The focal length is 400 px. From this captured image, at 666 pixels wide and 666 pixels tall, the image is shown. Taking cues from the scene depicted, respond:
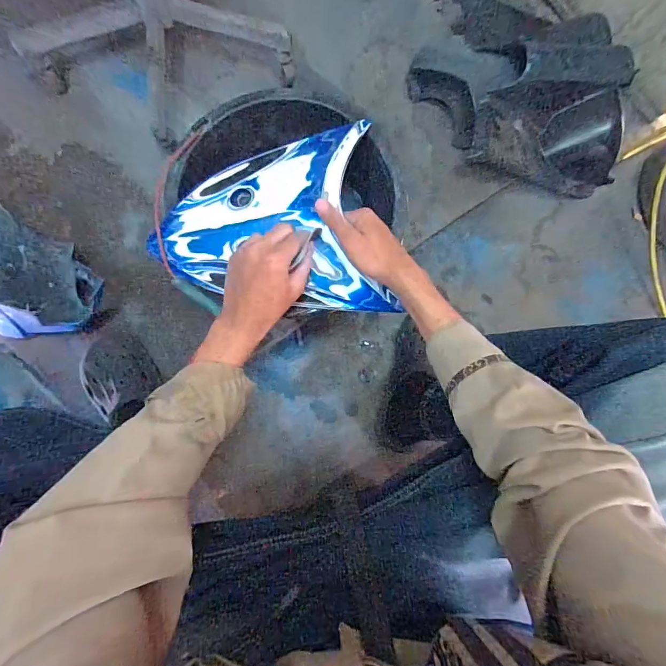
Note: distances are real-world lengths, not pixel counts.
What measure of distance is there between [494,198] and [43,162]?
0.934 metres

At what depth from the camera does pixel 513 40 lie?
798mm

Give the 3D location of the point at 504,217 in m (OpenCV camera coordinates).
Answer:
(0.361, -0.243, 0.834)

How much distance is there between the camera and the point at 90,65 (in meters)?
0.836

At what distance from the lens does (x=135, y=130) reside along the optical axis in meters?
0.822

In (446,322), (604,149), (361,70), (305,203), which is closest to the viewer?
(446,322)

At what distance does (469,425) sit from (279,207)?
1.116 feet

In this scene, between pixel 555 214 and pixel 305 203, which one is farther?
pixel 555 214

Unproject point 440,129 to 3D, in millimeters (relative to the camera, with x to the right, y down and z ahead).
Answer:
(227, -429, 836)

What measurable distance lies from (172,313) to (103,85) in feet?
1.631

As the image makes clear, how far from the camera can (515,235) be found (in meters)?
0.842

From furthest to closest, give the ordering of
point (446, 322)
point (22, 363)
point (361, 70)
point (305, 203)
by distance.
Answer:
point (361, 70), point (22, 363), point (305, 203), point (446, 322)

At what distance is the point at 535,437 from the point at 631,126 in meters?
0.949

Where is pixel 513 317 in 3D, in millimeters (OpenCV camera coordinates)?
(382, -33, 843)

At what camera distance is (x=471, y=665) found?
0.879 feet

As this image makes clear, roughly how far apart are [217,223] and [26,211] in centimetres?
56.6

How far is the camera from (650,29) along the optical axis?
80.4 cm

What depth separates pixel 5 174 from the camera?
0.833 m

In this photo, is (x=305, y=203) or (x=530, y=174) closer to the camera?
(x=305, y=203)

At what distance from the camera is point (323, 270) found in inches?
20.00

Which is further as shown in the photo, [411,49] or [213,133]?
[411,49]

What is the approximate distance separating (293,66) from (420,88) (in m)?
0.269

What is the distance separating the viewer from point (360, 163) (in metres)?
0.555
